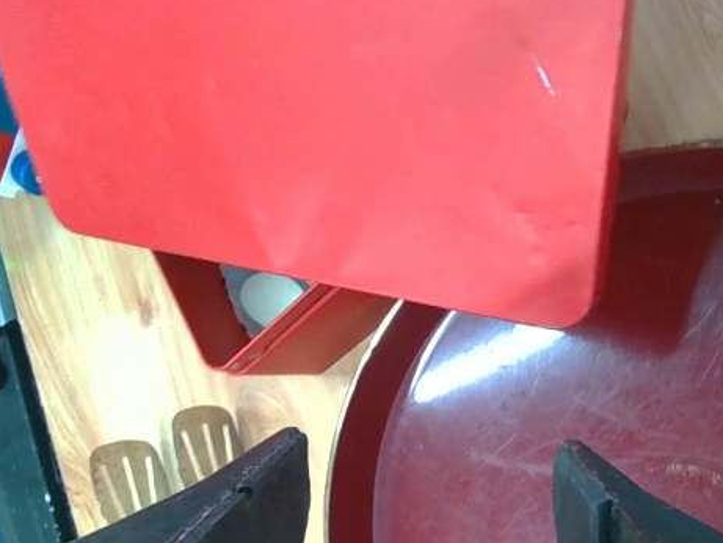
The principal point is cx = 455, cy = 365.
**What move, in centimetres along the camera axes (x right, y down, z forward), would bring the gripper's fingertips exactly to the red lid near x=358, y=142?**
(-2.2, -8.2, 4.3)

